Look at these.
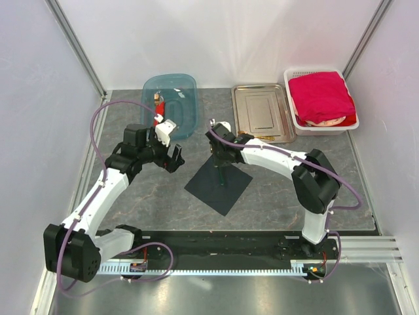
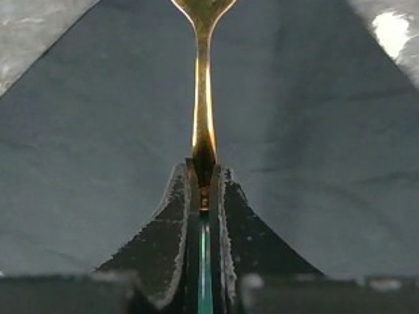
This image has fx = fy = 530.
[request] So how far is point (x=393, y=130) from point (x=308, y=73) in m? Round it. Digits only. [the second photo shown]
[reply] 0.04
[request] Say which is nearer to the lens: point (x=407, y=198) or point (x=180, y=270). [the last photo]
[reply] point (x=180, y=270)
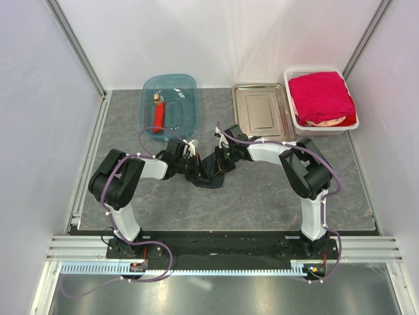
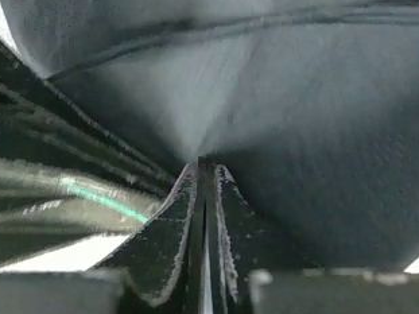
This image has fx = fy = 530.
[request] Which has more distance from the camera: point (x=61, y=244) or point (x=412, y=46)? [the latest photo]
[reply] point (x=61, y=244)
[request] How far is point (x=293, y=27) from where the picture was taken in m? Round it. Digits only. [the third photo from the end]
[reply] 0.19
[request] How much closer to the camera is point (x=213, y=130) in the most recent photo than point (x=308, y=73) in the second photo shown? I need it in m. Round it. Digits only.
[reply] 0.05
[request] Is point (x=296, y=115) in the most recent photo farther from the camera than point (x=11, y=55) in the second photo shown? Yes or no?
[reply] no
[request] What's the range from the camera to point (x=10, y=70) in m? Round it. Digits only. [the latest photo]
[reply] 0.13
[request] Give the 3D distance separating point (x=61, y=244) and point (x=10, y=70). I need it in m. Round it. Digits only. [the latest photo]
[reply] 0.06
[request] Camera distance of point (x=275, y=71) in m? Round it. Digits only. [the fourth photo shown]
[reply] 0.12
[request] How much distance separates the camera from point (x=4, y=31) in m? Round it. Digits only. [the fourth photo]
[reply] 0.19
